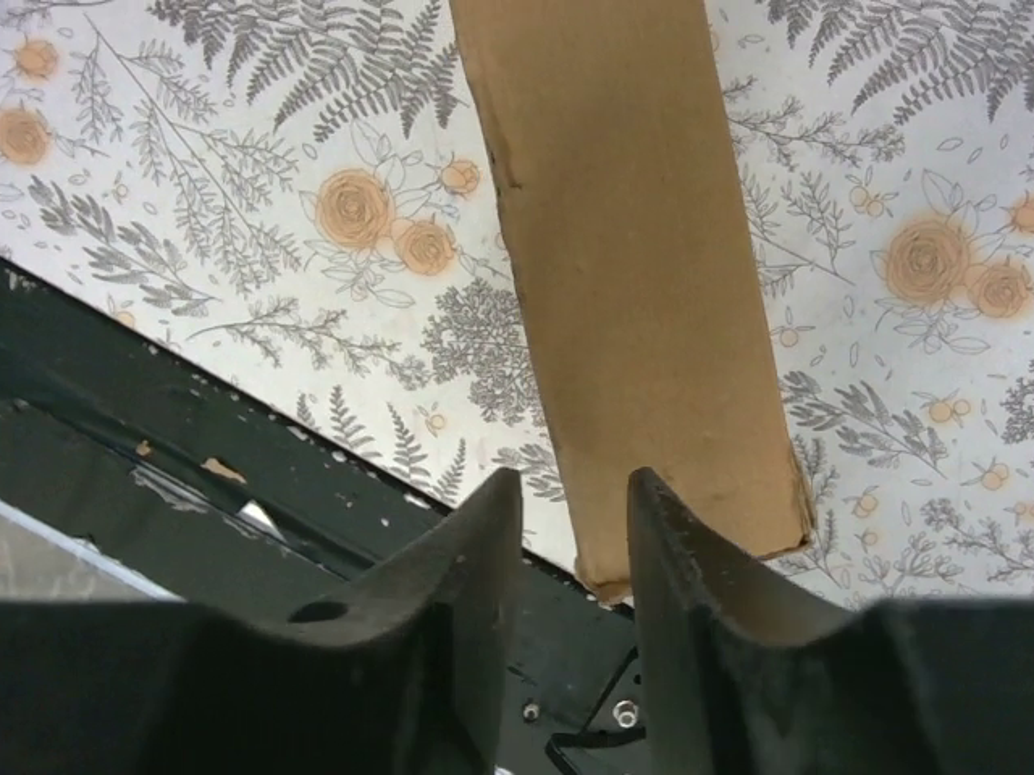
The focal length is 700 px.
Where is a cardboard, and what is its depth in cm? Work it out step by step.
Location: (592, 73)
Edges: (521, 303), (749, 252)
Apparent size = √((749 − 521)² + (303 − 252)²) = 234 px
Real size ≈ 5.8 cm
Distance = focal length × real size / apparent size = 700 × 5.8 / 234 = 17.4 cm
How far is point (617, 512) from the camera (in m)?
0.18
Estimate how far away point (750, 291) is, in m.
0.17
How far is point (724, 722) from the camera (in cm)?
7.6
